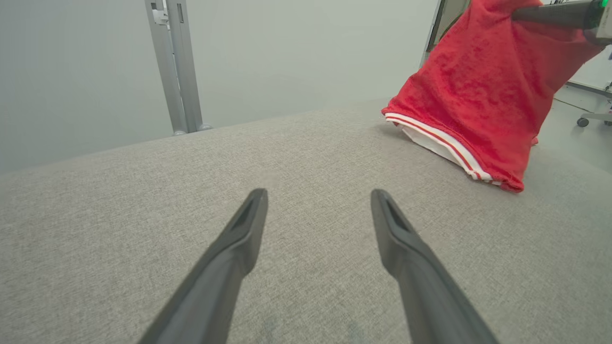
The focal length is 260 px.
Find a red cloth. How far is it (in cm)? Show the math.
Position in the image: (501, 63)
Endpoints: (438, 44), (549, 110)
Span in the image = √((549 - 438)² + (110 - 44)²) = 129 px
Physical span ≈ 15.3 cm
Distance from the camera = focal length · physical span / span in the image = 260 · 15.3 / 129 = 30.8 cm
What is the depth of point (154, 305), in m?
0.145
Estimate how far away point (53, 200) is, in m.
0.209
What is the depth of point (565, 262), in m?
0.219
